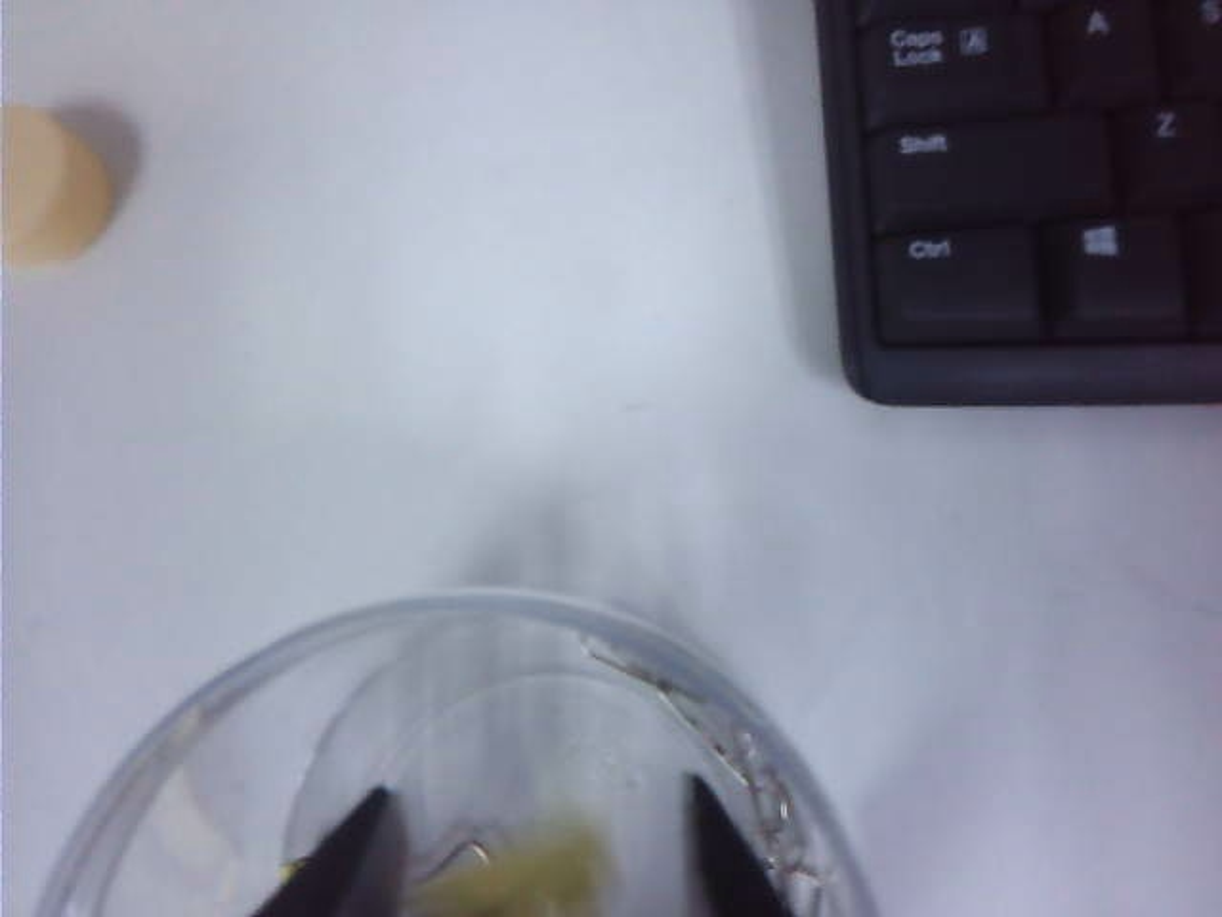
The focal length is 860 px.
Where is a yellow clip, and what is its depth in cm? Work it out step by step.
Position in the image: (548, 870)
Edges: (447, 867), (608, 867)
Size in pixels = 608 − 447 = 161 px
Actual size ≈ 2.8 cm
Depth = focal length × actual size ÷ size in pixels = 860 × 2.8 ÷ 161 = 15.0 cm
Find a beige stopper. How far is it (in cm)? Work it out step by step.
Position in the image: (48, 180)
Edges: (58, 118), (60, 259)
Size in pixels = √((60 − 58)² + (259 − 118)²) = 141 px
Actual size ≈ 3.1 cm
Depth = focal length × actual size ÷ size in pixels = 860 × 3.1 ÷ 141 = 18.9 cm
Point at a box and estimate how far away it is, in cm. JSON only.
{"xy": [170, 736], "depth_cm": 16.6}
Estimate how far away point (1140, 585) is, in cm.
15.6
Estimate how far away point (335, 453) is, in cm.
17.3
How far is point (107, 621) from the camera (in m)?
0.17
